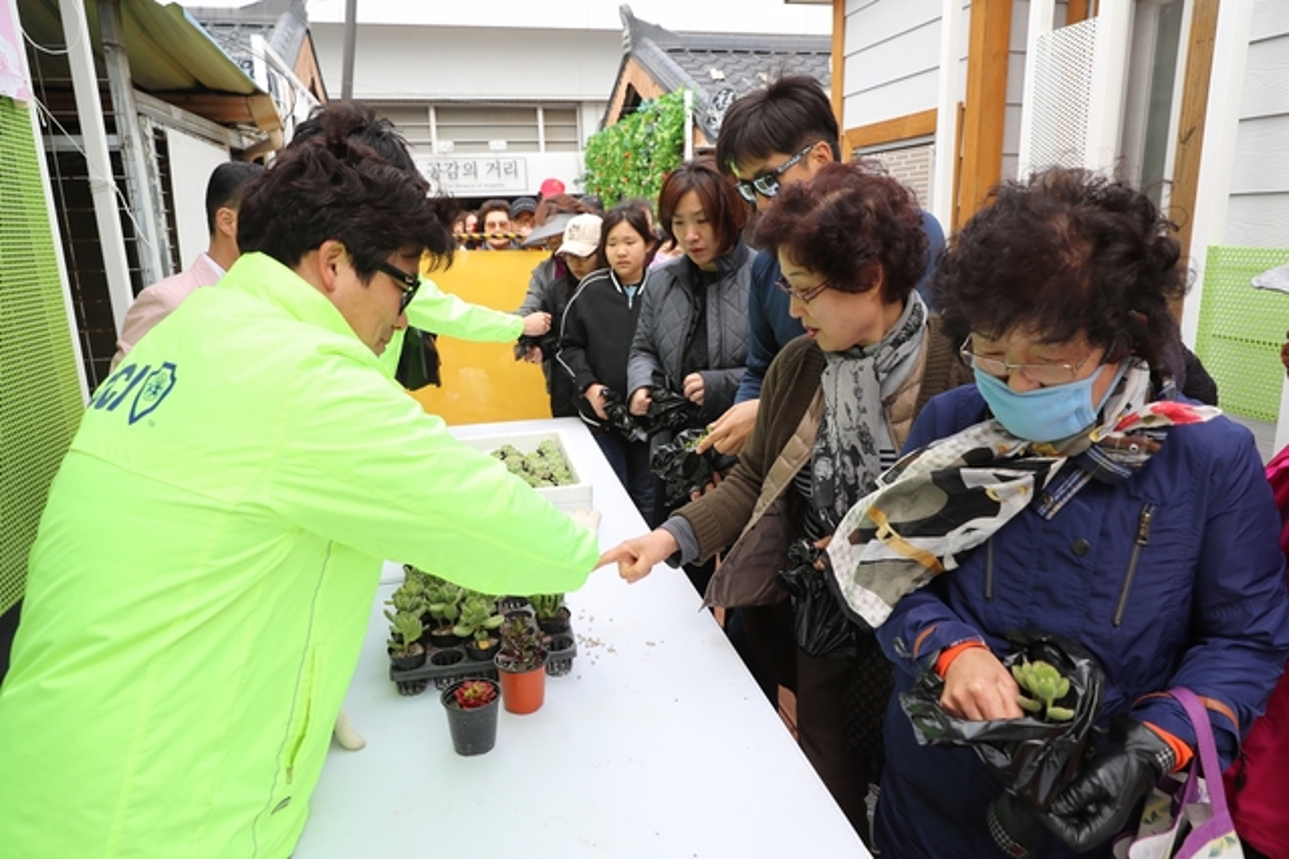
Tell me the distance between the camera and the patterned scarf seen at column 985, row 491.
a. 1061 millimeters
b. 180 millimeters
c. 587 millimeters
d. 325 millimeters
a
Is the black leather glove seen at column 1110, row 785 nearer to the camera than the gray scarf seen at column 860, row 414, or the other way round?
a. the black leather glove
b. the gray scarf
a
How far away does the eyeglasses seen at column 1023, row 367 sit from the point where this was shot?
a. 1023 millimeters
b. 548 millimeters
a
